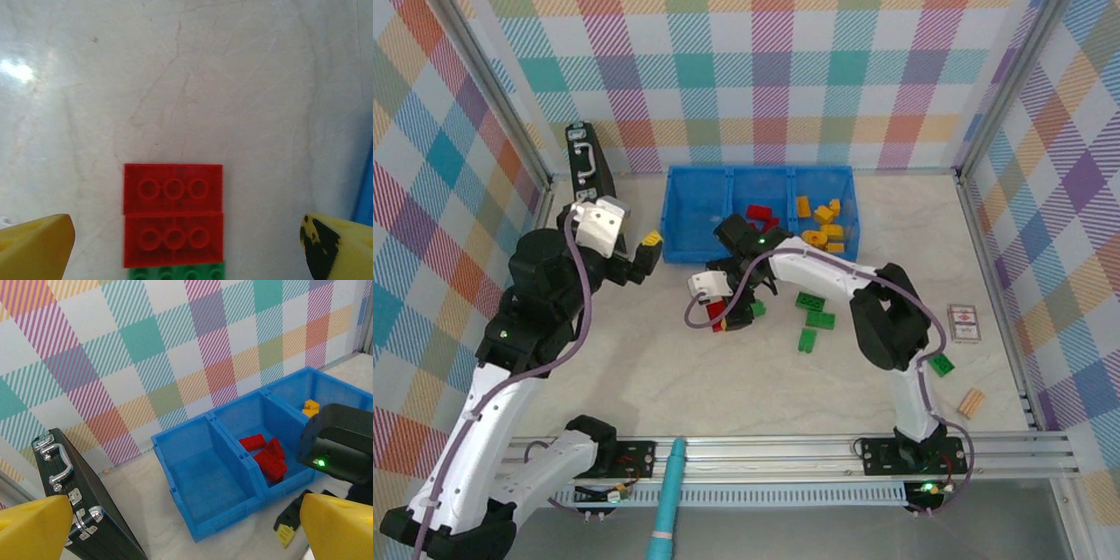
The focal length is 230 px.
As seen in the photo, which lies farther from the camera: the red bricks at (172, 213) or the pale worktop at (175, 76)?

The pale worktop.

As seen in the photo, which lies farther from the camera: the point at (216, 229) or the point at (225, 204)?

The point at (225, 204).

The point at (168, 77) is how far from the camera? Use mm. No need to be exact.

170mm.

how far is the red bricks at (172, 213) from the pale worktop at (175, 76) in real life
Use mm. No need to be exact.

97mm.

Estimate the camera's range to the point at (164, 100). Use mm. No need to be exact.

169mm.

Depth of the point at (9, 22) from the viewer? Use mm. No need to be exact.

154mm.

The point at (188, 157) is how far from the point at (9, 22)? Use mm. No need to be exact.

154mm.

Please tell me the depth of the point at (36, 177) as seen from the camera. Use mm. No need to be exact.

152mm.

